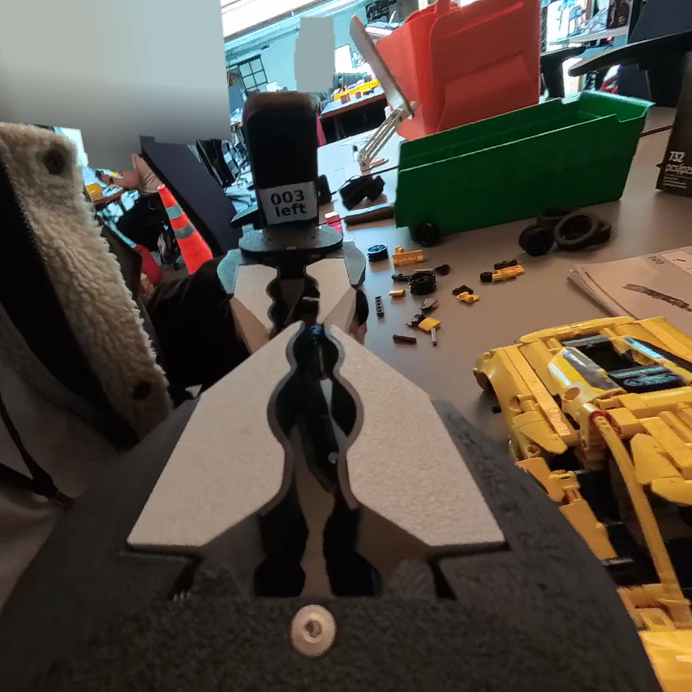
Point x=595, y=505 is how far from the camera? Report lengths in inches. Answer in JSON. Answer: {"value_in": 7.0}
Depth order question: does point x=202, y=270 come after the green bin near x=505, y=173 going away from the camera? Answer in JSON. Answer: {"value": false}
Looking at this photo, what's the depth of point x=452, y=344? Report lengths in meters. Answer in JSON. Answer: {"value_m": 0.363}
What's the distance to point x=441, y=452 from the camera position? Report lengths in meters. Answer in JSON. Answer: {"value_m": 0.081}
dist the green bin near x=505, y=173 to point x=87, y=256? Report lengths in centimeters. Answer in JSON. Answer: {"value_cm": 48.3}
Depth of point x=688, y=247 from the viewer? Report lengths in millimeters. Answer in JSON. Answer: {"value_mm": 388}
